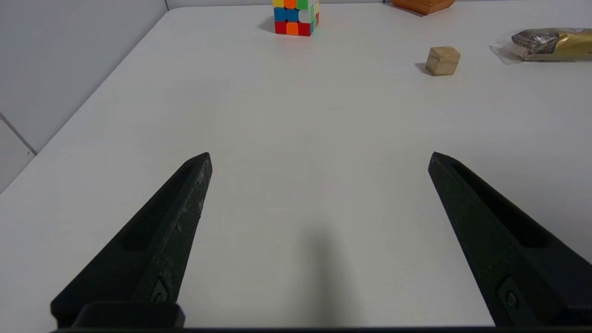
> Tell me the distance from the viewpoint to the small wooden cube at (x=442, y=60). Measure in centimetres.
Depth: 35.5 cm.
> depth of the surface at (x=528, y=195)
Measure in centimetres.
The surface at (x=528, y=195) sits about 23.9 cm away.
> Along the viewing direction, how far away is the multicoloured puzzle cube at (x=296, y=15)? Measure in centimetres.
Looks like 45.1 cm.
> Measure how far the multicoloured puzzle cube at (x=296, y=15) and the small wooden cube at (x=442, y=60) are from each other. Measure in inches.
They're about 8.8 in apart.
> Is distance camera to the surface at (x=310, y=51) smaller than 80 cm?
yes
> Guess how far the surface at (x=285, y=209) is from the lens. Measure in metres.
Estimated at 0.242 m.
